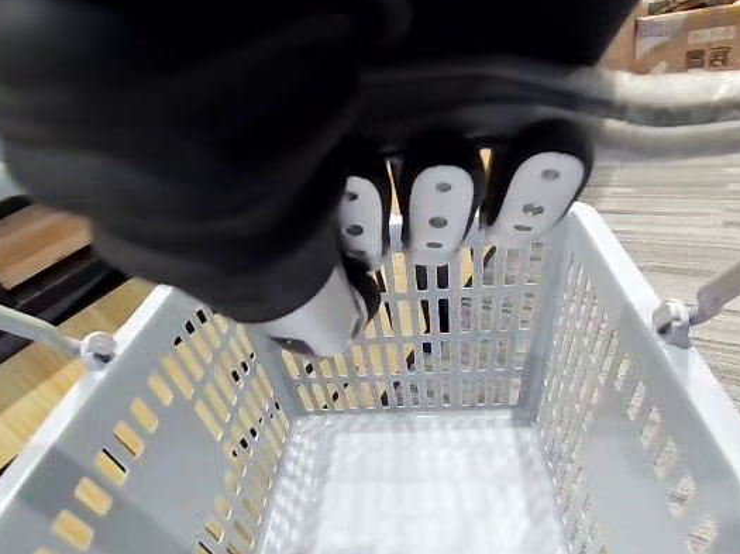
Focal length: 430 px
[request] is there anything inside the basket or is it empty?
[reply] it looks empty, with nothing visible on the bottom.
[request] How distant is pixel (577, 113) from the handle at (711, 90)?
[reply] 0.020 meters
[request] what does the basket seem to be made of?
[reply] it seems to be made of light grey or white plastic.
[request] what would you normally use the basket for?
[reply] it's normally used for holding and carrying things, like shopping or laundry.
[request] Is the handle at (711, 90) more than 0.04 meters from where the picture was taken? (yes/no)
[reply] yes
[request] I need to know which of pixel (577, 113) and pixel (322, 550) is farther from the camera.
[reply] pixel (322, 550)
